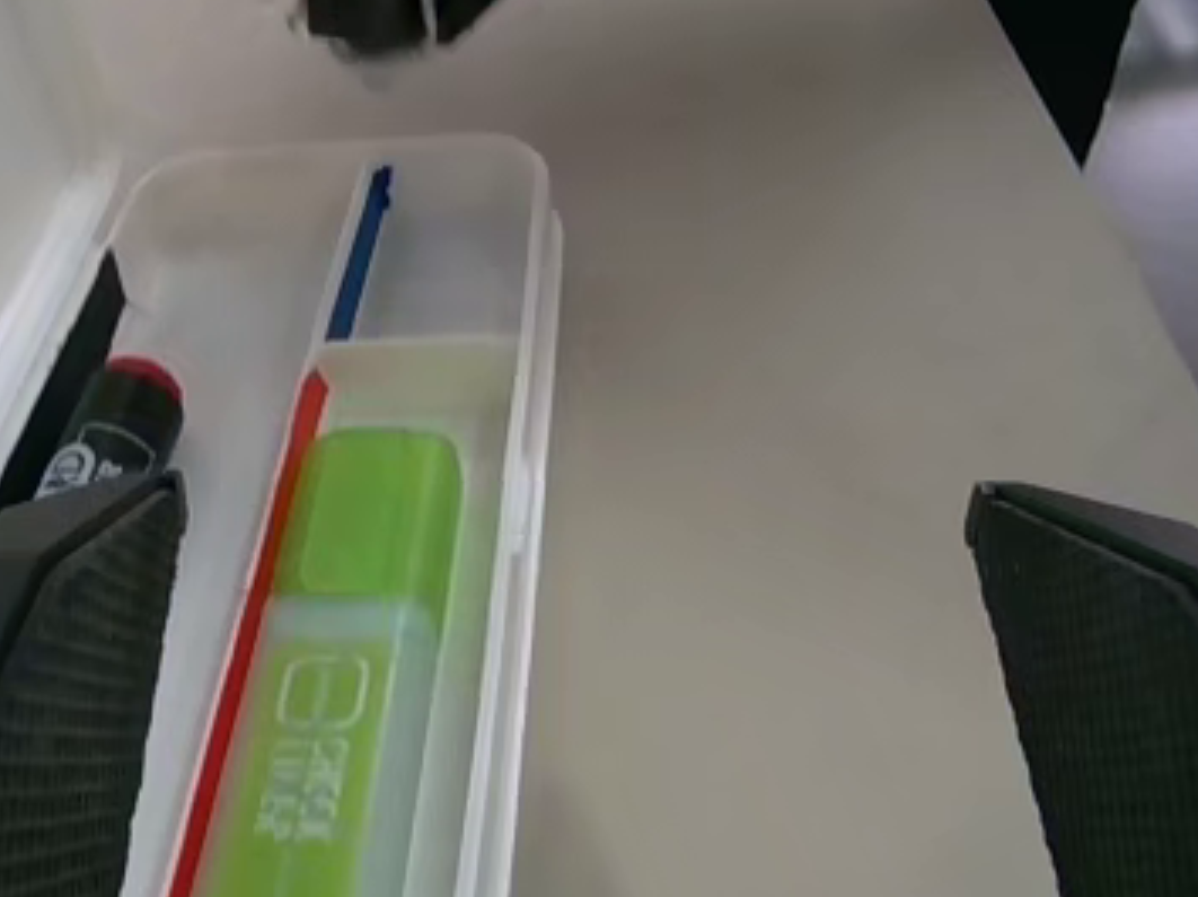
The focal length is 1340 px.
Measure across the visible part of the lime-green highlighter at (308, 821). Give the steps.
Actual span ≈ 2.3 cm
Opposite edges: (218, 807), (408, 838)
Apparent span = √((408 − 218)² + (838 − 807)²) = 193 px
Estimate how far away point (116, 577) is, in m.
0.087
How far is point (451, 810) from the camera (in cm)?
15.8
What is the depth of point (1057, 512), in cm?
9.2
